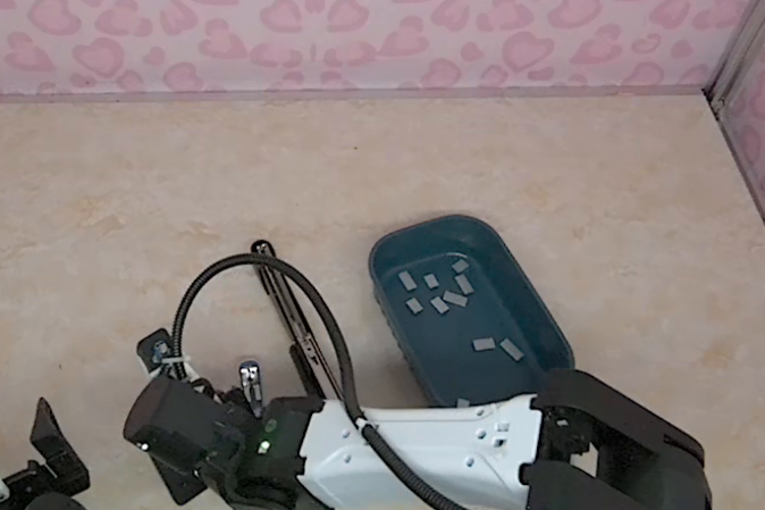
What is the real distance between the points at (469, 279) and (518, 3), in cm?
39.4
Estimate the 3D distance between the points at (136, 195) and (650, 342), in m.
0.66
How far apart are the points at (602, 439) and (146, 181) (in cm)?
72.1
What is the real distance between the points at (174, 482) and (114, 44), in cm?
64.9
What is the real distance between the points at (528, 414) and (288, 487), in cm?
18.5
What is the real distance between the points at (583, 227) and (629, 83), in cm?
29.9
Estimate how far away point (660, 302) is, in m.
1.01
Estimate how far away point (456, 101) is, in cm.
123.7
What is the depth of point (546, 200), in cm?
111.4
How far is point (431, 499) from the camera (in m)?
0.51
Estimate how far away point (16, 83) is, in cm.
125.3
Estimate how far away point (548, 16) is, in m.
1.17
